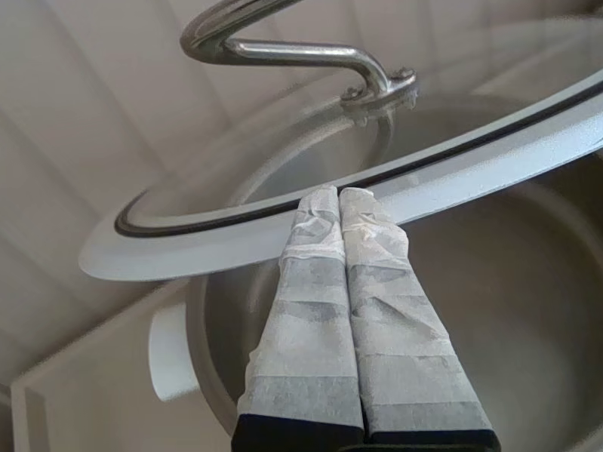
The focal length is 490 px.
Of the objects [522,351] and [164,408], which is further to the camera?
[164,408]

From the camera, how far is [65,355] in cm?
50.3

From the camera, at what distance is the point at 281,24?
432mm

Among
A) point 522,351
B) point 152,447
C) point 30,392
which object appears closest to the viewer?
point 522,351

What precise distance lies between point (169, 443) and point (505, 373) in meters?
0.28

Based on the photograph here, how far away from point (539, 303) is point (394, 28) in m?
0.30

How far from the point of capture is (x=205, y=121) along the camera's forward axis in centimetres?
46.2

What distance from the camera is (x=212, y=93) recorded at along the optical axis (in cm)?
44.8

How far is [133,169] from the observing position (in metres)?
0.46

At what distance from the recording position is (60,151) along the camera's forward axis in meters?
0.41

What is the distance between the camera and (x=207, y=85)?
1.443 feet

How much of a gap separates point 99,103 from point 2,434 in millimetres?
357

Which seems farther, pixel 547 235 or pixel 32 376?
pixel 32 376

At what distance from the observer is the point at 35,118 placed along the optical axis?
15.14 inches

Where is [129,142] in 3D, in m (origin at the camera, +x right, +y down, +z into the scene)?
(-0.154, -0.075, 0.437)

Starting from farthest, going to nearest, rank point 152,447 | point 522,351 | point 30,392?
point 30,392, point 152,447, point 522,351

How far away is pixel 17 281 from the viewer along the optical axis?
46.5 cm

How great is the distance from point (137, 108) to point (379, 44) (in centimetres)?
24.6

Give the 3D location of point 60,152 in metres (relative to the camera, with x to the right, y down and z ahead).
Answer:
(-0.204, -0.063, 0.412)

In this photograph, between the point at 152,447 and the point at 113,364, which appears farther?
the point at 113,364

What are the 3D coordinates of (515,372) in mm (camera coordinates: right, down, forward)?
(155, 106, 352)

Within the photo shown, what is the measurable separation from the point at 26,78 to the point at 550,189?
40.6cm

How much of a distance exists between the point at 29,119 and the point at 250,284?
0.22 meters
